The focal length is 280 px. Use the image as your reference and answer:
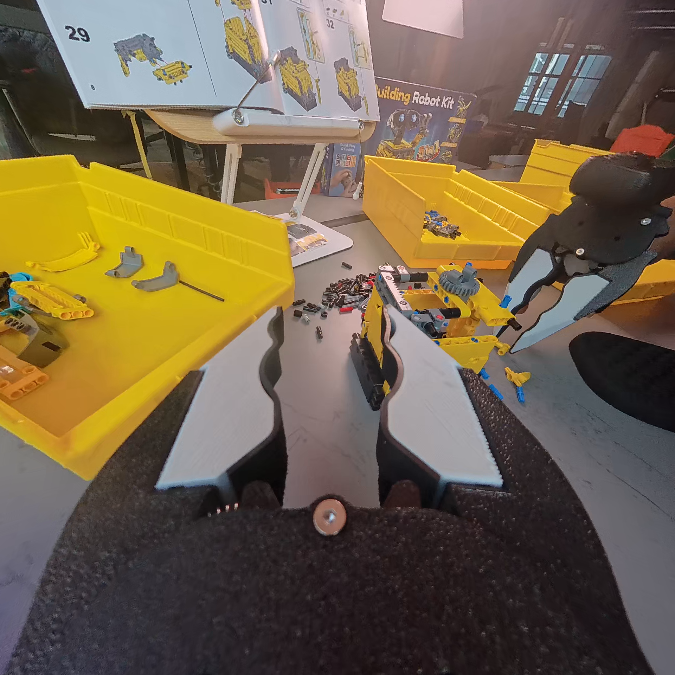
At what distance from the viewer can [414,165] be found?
0.599 m

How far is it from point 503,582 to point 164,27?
0.372 meters

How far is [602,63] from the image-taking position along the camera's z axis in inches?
143.81

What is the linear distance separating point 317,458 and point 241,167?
108.29 inches

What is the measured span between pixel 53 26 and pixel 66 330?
218 mm

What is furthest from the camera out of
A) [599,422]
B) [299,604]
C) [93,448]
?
[599,422]

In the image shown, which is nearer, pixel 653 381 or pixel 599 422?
pixel 599 422

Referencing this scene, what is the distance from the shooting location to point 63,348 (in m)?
0.237

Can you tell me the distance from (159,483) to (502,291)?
1.576 feet

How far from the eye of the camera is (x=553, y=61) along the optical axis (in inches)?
129.47

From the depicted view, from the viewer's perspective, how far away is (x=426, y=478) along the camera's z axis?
65mm

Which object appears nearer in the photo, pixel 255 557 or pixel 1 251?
pixel 255 557

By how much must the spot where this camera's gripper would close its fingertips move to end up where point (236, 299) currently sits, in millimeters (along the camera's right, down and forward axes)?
(-112, -28, 162)

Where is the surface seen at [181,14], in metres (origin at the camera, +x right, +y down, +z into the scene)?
(-0.126, -0.260, 0.228)

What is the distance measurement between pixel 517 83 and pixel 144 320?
388.3 centimetres

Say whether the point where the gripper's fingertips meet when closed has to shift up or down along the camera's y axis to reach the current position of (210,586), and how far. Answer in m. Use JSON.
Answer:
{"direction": "down", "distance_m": 0.053}

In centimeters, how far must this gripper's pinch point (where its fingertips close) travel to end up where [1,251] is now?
37.1

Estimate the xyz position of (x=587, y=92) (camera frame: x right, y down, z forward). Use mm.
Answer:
(3351, -3276, 3789)

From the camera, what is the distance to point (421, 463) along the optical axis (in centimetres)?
6.6

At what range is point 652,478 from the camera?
0.223 m

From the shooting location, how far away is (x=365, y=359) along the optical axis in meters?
0.247

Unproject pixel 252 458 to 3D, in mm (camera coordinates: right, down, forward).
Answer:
(-20, 28, 66)

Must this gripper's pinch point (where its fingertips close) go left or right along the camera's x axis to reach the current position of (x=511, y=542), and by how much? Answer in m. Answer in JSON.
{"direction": "right", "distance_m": 0.032}

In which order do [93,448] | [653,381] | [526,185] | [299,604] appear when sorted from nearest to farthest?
[299,604]
[93,448]
[653,381]
[526,185]

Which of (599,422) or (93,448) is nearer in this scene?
(93,448)

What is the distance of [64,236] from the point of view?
12.90 inches

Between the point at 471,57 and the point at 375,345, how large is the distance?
2.542ft
